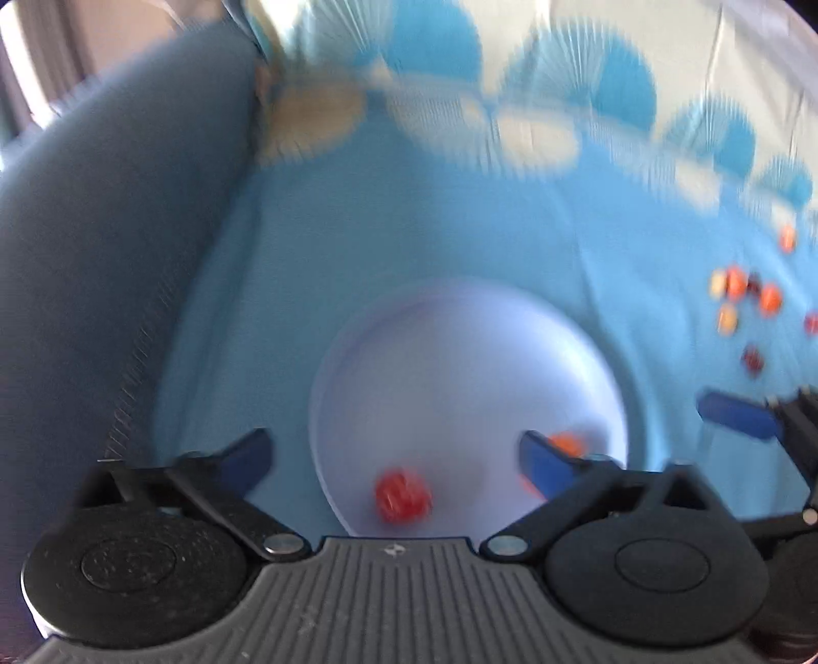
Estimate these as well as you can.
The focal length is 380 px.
Query: The red fruit — depth in centimeters?
Result: 18.6 centimetres
Query: how wide would u say the red fruit is
Measure in centimeters.
Result: 3.0 centimetres
